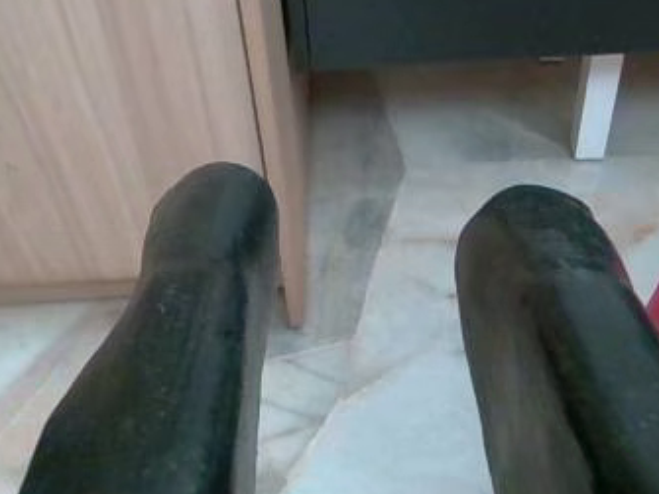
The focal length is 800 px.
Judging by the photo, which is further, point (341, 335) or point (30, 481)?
point (341, 335)

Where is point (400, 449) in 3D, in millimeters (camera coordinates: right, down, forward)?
(66, 191, 776)

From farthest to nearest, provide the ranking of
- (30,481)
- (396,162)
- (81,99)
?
1. (396,162)
2. (81,99)
3. (30,481)

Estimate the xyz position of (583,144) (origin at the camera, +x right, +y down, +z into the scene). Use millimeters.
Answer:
(329, -134, 1043)

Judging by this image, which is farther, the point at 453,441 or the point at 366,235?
the point at 366,235

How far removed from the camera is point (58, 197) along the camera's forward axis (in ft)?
2.46

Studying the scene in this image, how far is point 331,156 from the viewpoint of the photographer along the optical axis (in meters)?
1.10

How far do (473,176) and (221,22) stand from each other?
0.52 m

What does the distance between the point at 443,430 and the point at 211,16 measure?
0.45 metres

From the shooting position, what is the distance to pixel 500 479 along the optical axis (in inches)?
3.54

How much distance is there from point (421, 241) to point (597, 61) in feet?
0.97

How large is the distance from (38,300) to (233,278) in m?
0.88

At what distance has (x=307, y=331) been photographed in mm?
884

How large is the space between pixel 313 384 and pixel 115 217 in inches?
10.37

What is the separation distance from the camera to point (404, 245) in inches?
38.18

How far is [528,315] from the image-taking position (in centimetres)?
7.8

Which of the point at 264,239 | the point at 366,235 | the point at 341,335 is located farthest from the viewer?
the point at 366,235

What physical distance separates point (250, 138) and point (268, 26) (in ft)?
0.33

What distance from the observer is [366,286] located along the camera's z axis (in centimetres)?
92.6

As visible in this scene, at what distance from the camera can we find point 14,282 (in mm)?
836

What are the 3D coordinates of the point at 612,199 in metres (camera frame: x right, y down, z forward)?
(0.353, -0.060, 1.007)

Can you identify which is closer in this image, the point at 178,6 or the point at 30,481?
the point at 30,481

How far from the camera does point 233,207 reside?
0.10m
